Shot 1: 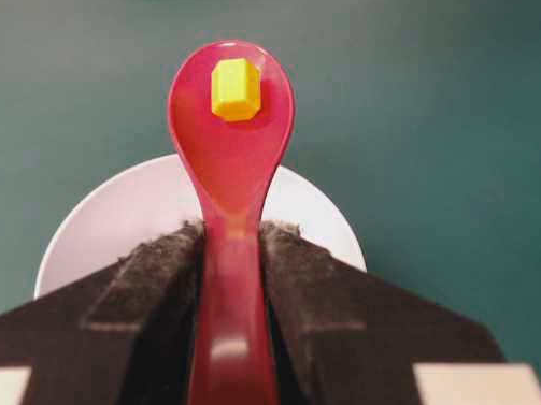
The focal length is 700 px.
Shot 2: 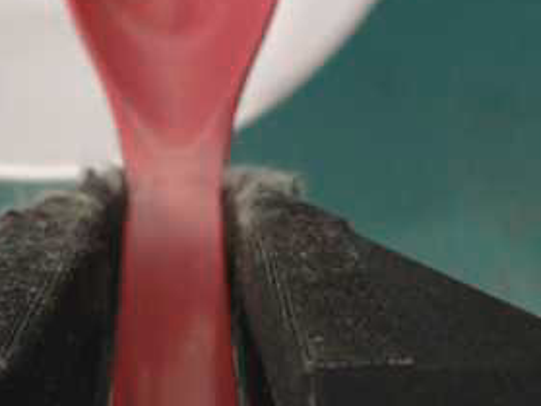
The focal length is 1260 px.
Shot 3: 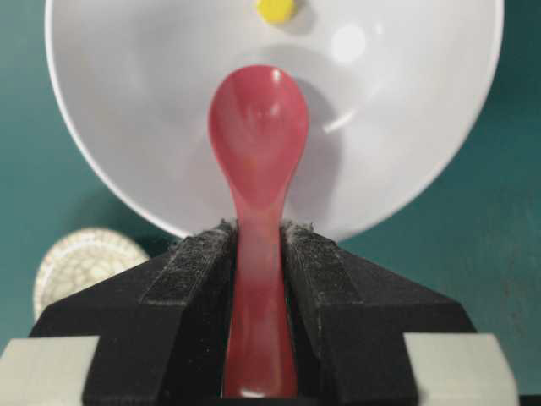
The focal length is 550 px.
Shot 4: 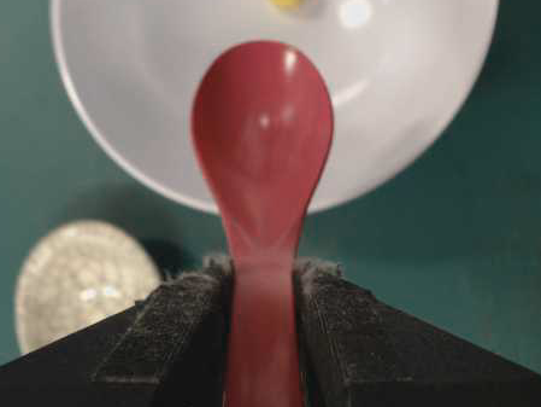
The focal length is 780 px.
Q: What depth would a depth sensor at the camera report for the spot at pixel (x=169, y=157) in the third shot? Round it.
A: 9 inches.
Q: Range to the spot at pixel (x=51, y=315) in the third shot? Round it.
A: 3 inches.
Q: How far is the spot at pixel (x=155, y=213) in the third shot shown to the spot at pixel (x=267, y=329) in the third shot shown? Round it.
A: 3 inches.
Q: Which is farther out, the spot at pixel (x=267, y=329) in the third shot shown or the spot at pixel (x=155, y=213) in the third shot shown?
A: The spot at pixel (x=155, y=213) in the third shot shown.
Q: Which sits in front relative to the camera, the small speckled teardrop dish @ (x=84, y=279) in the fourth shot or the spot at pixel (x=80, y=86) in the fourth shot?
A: The spot at pixel (x=80, y=86) in the fourth shot.
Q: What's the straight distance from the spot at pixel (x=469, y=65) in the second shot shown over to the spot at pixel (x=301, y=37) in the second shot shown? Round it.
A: 3 inches.
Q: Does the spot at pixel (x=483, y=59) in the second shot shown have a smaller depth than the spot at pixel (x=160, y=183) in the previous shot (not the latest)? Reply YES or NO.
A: NO.
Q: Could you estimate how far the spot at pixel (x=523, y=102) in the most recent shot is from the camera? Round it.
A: 13 inches.
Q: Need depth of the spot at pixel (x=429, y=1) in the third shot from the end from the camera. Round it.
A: 12 inches.
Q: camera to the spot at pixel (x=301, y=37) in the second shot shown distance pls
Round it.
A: 10 inches.
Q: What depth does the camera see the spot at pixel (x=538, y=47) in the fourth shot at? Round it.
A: 13 inches.
